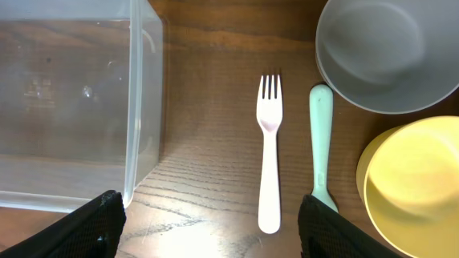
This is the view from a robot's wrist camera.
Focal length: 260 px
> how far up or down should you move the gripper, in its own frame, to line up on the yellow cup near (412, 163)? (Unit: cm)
down 7.1 cm
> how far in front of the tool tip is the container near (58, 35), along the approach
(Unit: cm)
23.2 cm
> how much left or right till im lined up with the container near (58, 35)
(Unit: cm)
left 17.1 cm
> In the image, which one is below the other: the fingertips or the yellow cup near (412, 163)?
the fingertips
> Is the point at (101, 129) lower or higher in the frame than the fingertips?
higher
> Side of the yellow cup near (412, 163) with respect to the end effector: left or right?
right
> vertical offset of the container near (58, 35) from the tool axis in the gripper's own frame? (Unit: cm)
up 3.6 cm
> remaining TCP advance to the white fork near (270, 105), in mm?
173 mm
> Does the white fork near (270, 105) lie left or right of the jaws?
right
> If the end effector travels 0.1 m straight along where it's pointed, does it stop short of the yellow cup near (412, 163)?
yes
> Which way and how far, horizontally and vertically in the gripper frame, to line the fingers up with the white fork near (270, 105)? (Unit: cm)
right 6.1 cm, then down 2.5 cm
